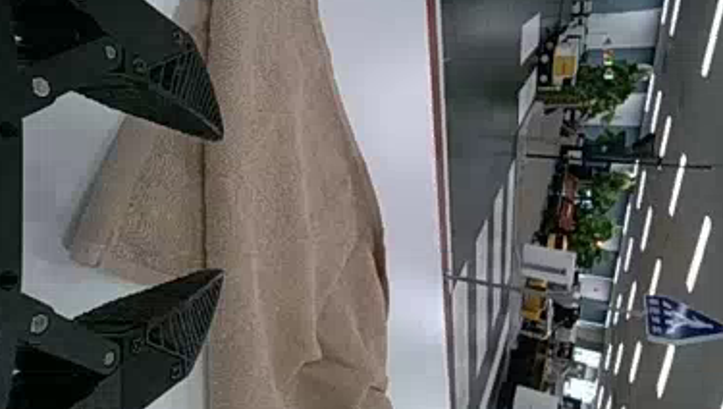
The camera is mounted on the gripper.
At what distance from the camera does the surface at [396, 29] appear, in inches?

about 19.4 inches

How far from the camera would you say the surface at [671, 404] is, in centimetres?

about 621.9 centimetres

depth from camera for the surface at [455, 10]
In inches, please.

about 129.3 inches

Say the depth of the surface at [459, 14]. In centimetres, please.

about 336.0 centimetres

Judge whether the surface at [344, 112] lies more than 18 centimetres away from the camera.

yes

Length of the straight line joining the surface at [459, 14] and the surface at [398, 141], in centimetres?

about 327.1 centimetres

